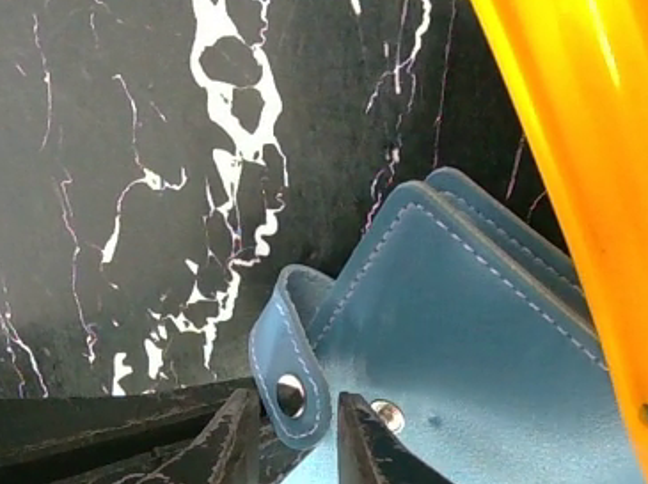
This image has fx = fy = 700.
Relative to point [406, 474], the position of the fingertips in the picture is higher.
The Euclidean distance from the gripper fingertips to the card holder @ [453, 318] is 39 mm.
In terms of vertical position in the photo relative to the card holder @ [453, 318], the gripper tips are further down.
